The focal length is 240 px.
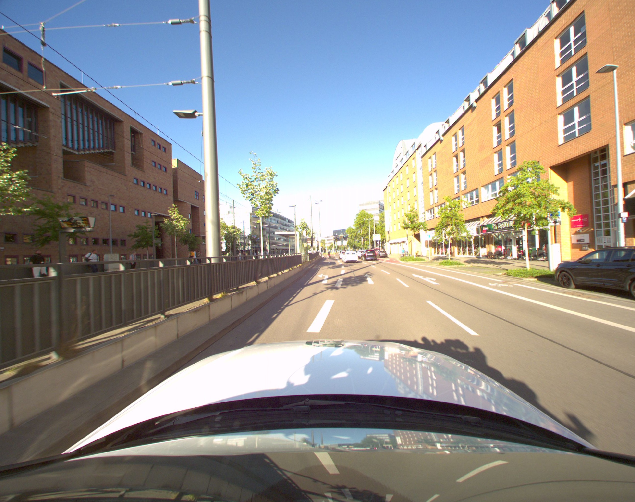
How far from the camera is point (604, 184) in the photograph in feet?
54.3

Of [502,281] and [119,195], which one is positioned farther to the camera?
[119,195]

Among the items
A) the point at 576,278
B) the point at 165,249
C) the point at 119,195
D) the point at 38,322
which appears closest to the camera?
the point at 38,322

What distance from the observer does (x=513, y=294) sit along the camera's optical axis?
8018 millimetres

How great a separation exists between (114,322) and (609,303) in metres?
11.3

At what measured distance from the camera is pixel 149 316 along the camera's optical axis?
3572 mm

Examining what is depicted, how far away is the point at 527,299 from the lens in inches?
291

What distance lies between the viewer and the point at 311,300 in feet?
24.4

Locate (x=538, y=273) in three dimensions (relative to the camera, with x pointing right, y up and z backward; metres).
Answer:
(10.78, -1.19, -11.84)

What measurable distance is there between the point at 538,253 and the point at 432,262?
355 inches

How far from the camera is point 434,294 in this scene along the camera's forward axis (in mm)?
8281

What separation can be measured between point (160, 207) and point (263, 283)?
130 ft

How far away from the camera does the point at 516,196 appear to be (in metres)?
12.8

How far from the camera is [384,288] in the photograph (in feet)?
31.4

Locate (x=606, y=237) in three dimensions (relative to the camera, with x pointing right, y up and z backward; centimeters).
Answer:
(1888, 79, -1574)

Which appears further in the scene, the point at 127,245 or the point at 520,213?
the point at 127,245

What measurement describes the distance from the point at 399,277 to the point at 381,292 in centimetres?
508

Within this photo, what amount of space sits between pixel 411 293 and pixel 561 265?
6439 millimetres

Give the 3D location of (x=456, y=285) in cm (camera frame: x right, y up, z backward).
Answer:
(581, -154, -1027)

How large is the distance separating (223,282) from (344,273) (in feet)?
37.5

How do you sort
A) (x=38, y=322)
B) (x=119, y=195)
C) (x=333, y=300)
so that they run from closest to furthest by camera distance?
(x=38, y=322) < (x=333, y=300) < (x=119, y=195)

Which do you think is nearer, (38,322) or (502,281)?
(38,322)

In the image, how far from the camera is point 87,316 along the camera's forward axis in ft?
8.65
